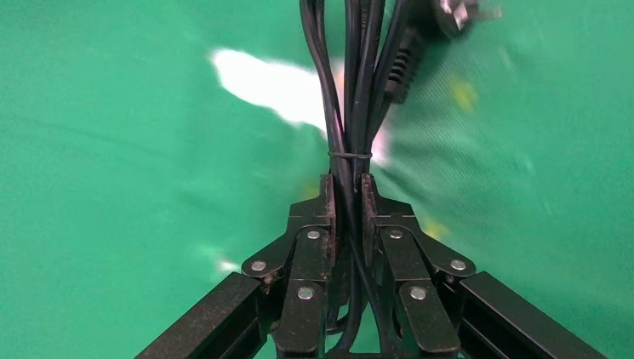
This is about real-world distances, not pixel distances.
(1) I want to know how far the spot at (201, 242) is from the spot at (99, 225). Reply in plain English.
Solution: ~3.2 in
(2) the depth at the spot at (99, 225)? Reply in plain English.
Solution: The depth is 10.3 in.
(3) is the spot at (251, 170) further away than 6 in from cam
Solution: yes
(4) how far is it the spot at (534, 38) to the spot at (54, 98)
Reply in plain English.
Solution: It comes to 12.3 in.
